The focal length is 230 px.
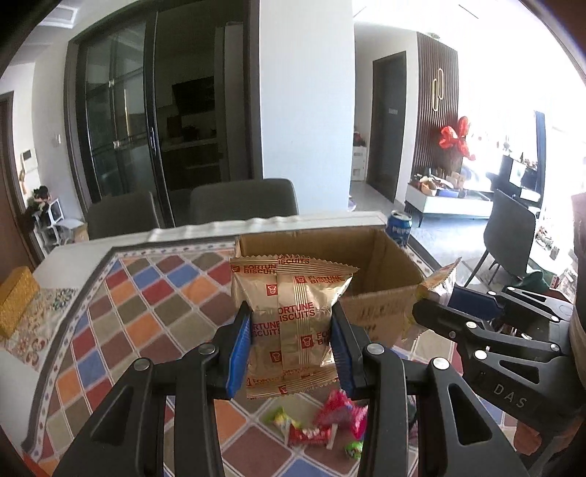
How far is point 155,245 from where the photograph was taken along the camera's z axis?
1.977ft

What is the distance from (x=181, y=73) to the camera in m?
2.25

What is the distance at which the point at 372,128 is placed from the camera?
9.796ft

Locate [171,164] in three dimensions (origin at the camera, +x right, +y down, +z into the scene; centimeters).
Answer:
(-180.3, -128.7, 290.6)

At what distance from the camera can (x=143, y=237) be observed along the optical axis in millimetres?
642

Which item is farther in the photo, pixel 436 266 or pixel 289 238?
pixel 436 266

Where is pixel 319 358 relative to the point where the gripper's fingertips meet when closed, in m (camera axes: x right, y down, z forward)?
(0.015, 0.020, -0.027)

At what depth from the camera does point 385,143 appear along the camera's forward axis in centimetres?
290.0

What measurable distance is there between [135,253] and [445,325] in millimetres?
725

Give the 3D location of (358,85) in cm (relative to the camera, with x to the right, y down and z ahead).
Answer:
(115.7, -277.8, 295.1)

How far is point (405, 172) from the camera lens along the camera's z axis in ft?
7.79

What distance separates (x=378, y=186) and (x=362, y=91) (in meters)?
1.67

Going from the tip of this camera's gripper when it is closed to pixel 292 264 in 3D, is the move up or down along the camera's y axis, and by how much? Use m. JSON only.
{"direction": "up", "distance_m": 0.027}

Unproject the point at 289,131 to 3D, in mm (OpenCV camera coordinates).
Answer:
(-6, -720, 1241)

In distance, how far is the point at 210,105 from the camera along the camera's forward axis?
2.70 m

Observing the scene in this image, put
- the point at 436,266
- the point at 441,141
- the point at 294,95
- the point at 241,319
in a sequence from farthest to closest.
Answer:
the point at 441,141 → the point at 294,95 → the point at 436,266 → the point at 241,319

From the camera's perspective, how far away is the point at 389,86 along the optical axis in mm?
2353

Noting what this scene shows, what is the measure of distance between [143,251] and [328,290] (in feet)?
2.16

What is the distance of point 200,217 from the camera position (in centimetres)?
71.1

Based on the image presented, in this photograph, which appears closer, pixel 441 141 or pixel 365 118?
pixel 441 141

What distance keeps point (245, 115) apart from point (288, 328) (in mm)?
1481

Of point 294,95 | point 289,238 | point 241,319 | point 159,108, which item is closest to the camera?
point 241,319

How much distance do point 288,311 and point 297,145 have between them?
4.526 ft

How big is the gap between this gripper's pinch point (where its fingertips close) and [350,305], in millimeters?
119

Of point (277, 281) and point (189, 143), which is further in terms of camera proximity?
point (189, 143)

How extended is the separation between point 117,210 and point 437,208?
270.7 centimetres

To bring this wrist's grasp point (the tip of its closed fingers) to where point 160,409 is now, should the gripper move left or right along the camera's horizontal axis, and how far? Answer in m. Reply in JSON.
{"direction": "left", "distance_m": 0.044}
